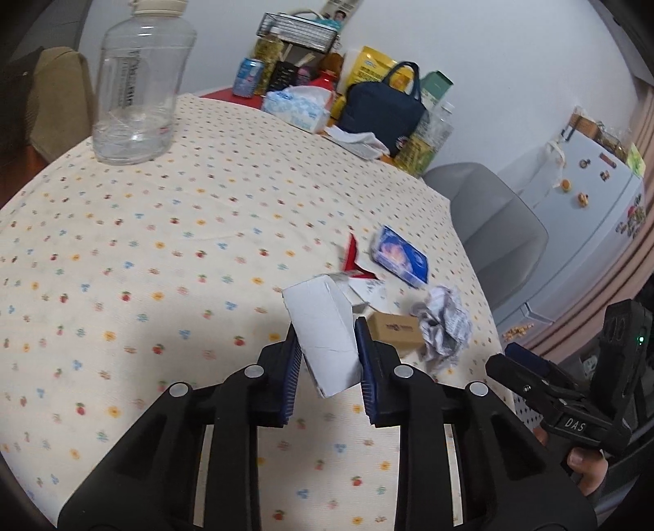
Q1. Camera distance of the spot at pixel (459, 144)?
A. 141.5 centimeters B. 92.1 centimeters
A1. B

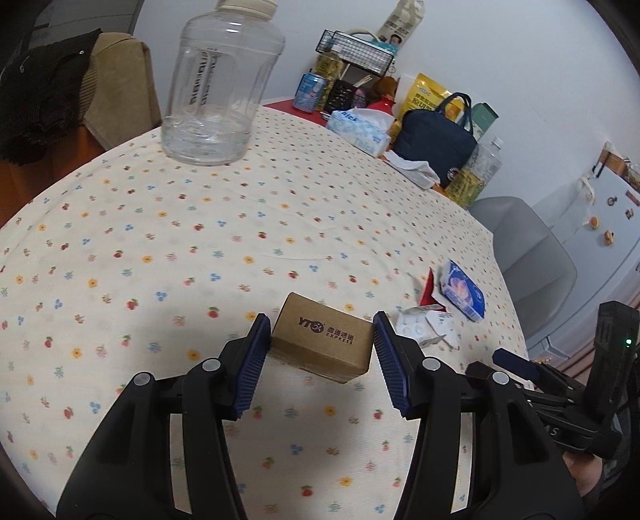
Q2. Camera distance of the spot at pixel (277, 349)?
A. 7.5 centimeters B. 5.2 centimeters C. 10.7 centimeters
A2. C

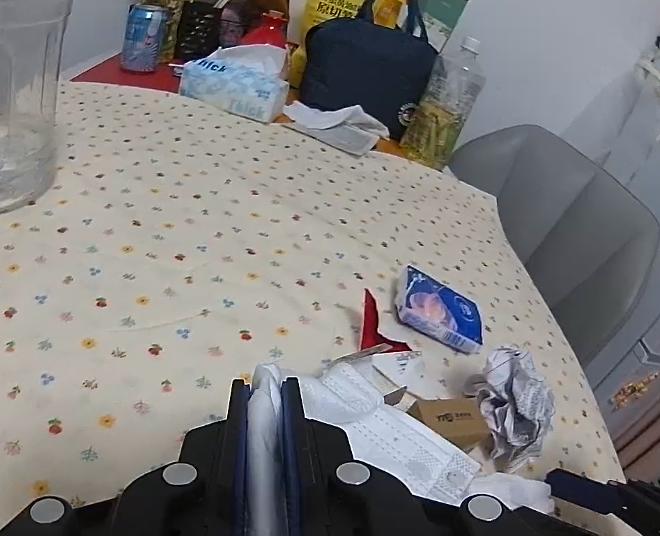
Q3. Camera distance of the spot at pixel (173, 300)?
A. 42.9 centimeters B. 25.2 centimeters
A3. B

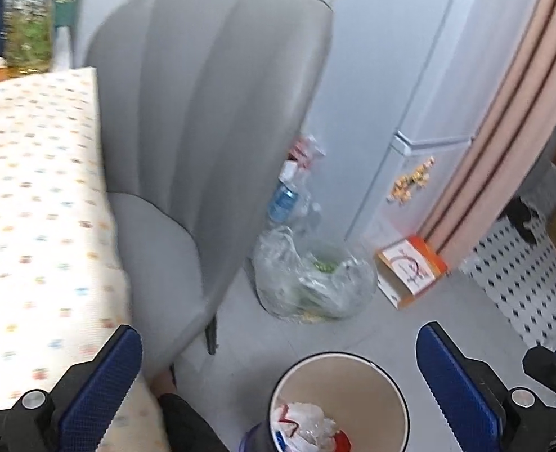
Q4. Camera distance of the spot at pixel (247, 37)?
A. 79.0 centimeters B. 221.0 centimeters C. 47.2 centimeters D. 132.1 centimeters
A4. C

